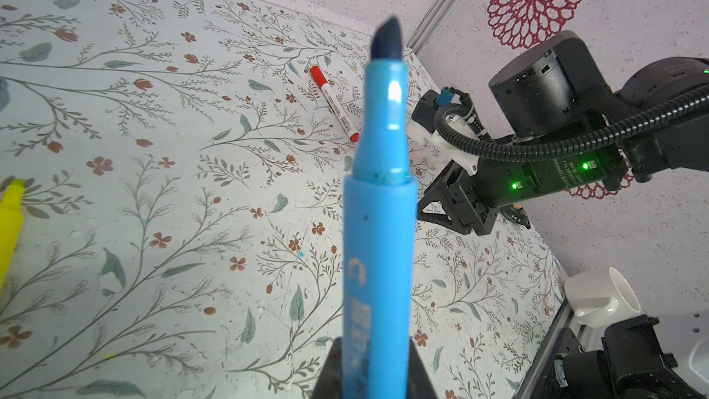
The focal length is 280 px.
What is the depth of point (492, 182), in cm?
28.5
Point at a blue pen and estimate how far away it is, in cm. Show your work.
Location: (380, 187)
Edge pixels: (343, 229), (414, 230)
Size in the image = sqrt((414 - 343)^2 + (230 - 229)^2) = 71 px
Real size: about 1.4 cm
Depth = focal length * real size / size in the image = 280 * 1.4 / 71 = 5.5 cm
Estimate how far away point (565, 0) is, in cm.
60.4
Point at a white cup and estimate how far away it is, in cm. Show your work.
Location: (602, 297)
Edge pixels: (571, 307), (630, 287)
Size in the image = sqrt((630 - 571)^2 + (307 - 287)^2) = 62 px
Real size: about 11.5 cm
Depth = focal length * real size / size in the image = 280 * 11.5 / 62 = 51.9 cm
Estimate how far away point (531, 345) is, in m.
0.43
